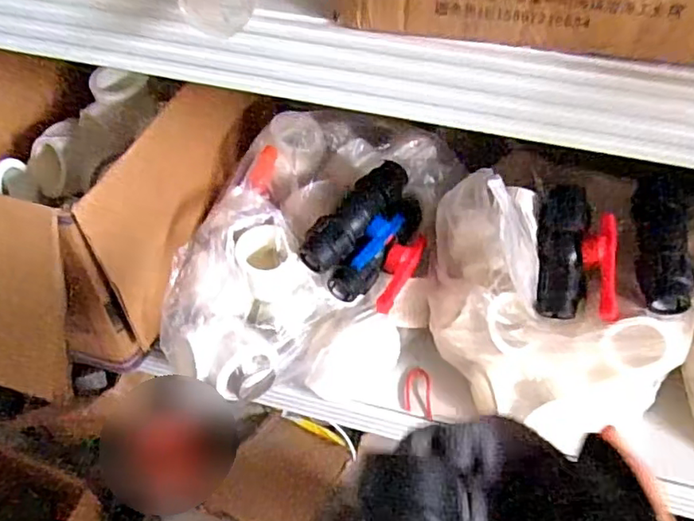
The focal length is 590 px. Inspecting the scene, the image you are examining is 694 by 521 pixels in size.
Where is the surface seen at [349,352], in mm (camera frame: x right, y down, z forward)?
(3, 97, 621)

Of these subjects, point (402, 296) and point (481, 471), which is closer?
point (481, 471)

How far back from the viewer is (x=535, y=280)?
1.899ft

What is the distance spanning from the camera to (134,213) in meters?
0.55

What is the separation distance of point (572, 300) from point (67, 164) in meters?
0.54

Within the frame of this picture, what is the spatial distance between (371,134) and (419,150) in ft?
0.20

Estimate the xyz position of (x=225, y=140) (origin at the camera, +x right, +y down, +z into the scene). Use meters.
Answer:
(-0.143, -0.142, 0.695)

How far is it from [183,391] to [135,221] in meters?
0.36

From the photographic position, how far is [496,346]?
0.57 meters

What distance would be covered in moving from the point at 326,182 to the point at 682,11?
0.42m

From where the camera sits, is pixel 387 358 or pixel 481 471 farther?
pixel 387 358

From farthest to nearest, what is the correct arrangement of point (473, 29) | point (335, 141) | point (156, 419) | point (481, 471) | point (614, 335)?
point (156, 419) > point (335, 141) > point (614, 335) > point (473, 29) > point (481, 471)

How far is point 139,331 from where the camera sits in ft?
1.92

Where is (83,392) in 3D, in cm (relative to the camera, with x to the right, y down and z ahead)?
(-32.8, 16.4, 73.1)

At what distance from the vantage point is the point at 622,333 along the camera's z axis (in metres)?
0.56

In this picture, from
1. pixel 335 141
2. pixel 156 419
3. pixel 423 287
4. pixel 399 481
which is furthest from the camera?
pixel 156 419

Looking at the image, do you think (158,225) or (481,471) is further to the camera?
(158,225)

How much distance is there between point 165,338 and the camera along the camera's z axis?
60.2 centimetres

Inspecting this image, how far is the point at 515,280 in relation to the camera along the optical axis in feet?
1.81

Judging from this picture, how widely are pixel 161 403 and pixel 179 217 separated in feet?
1.11

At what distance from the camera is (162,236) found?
0.59 meters

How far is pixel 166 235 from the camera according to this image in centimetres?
60.1

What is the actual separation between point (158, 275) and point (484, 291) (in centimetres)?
32.5
